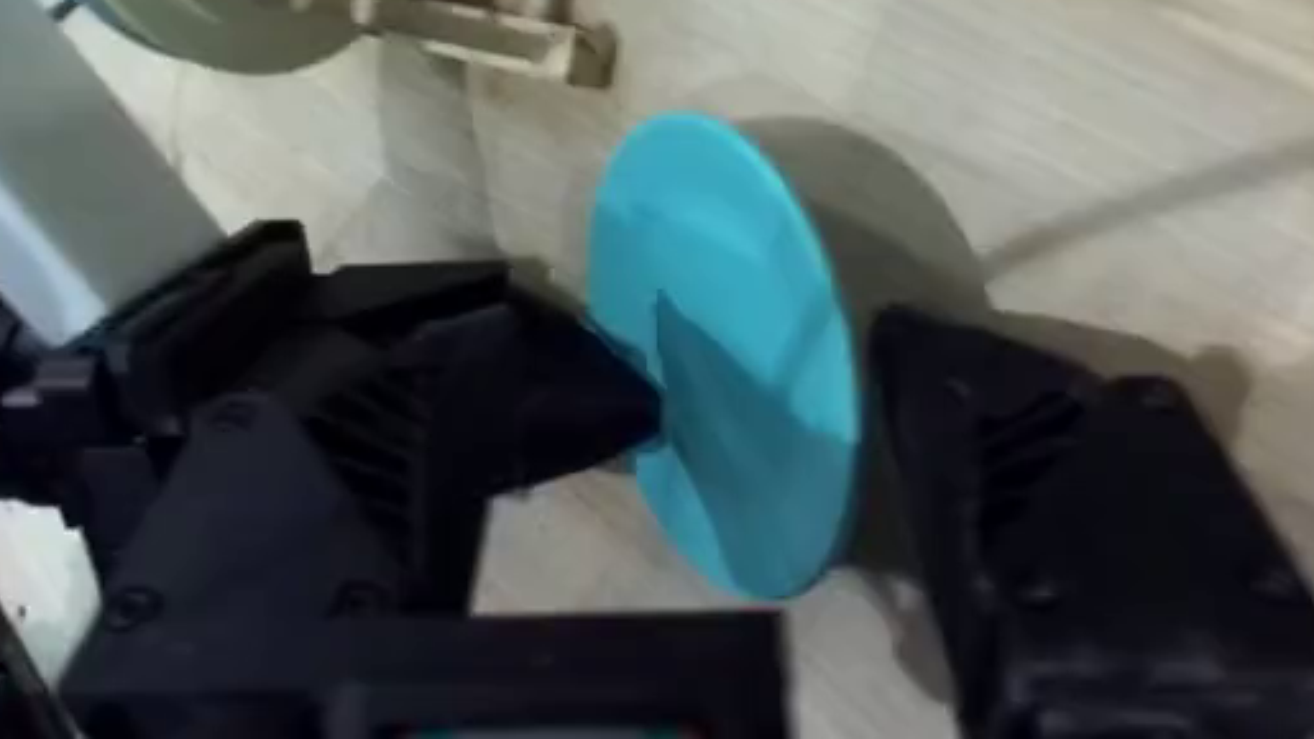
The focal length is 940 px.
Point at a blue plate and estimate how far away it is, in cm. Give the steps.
Location: (714, 282)
Opposite edges: (664, 116), (795, 591)
Apparent span = sqrt((795 - 664)^2 + (591 - 116)^2) = 493 px
Physical span: about 11.2 cm
Distance from the camera = focal length * physical span / apparent span = 940 * 11.2 / 493 = 21.4 cm
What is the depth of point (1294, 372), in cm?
17.4
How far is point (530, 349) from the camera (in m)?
0.256
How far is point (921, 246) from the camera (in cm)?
21.6
